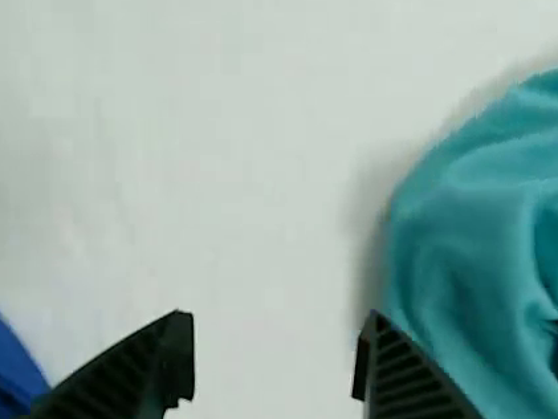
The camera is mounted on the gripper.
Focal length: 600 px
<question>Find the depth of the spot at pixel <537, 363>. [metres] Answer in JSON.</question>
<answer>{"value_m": 0.257}</answer>
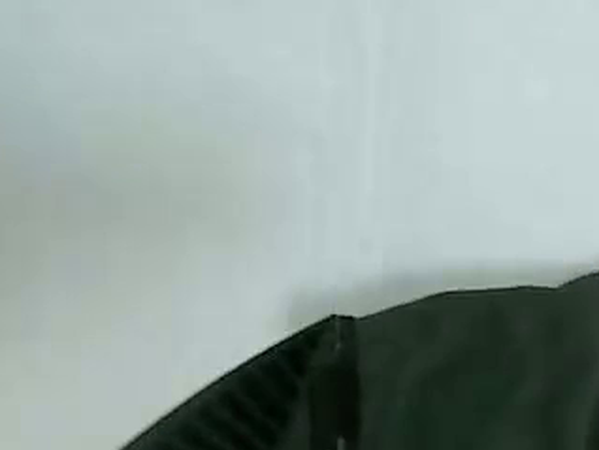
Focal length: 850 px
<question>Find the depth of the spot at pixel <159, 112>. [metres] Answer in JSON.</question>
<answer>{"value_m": 0.239}</answer>
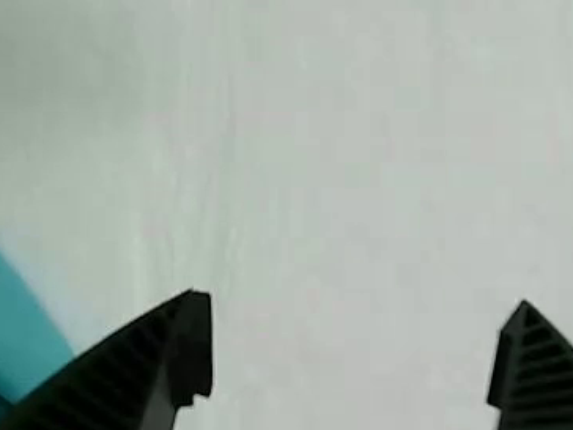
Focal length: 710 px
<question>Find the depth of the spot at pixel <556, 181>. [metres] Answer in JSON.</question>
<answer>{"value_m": 0.240}</answer>
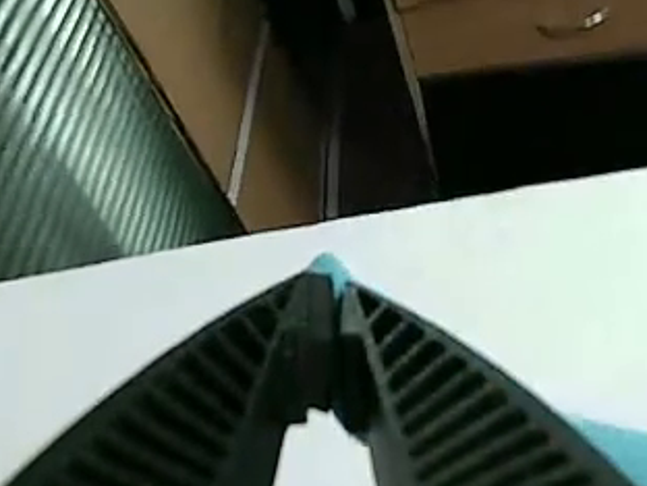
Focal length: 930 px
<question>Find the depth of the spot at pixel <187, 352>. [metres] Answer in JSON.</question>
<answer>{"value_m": 0.112}</answer>
